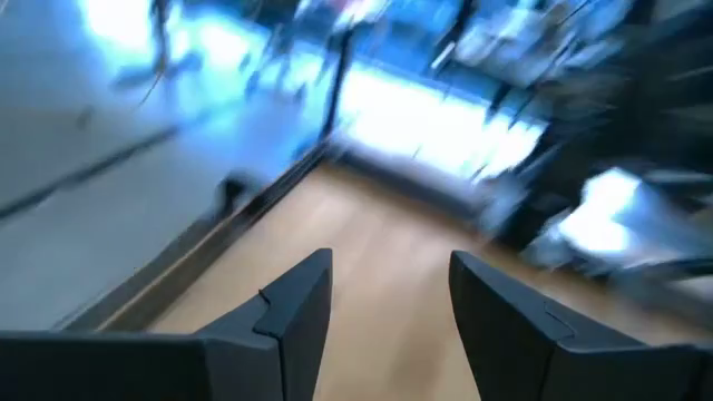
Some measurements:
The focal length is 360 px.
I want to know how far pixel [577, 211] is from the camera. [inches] 19.8 in.
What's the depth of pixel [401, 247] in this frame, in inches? 21.1 in.
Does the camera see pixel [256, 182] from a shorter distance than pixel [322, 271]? Nope.
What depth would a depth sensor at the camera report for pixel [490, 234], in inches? 23.0 in.
